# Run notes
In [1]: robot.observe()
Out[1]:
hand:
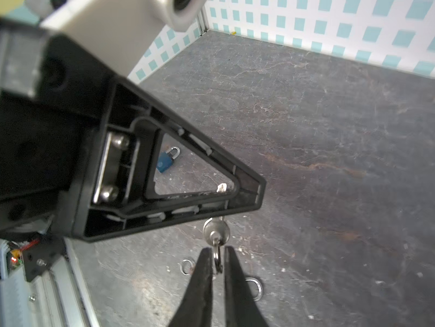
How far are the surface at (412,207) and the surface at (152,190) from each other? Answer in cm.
35.7 centimetres
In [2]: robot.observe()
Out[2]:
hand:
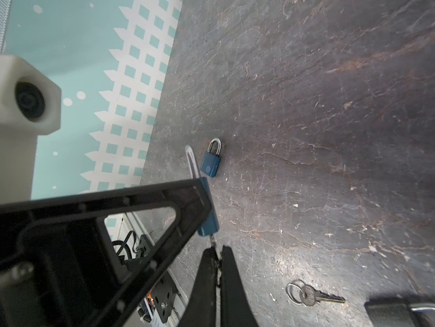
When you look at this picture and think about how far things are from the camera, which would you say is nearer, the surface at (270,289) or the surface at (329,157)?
the surface at (329,157)
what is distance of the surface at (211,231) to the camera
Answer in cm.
8.6 centimetres
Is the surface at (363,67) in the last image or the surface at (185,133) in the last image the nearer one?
the surface at (363,67) in the last image
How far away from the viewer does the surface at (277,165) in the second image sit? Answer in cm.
23.4 centimetres
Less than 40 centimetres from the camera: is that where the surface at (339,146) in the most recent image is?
yes
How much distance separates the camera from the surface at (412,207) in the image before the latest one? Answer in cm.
26.2 centimetres
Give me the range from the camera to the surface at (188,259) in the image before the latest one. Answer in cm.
29.7 centimetres
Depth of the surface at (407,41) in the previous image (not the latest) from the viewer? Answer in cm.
38.4 centimetres
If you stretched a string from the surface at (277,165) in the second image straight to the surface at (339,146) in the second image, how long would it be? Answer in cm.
7.1 centimetres
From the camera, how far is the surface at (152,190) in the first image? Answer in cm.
10.3 centimetres
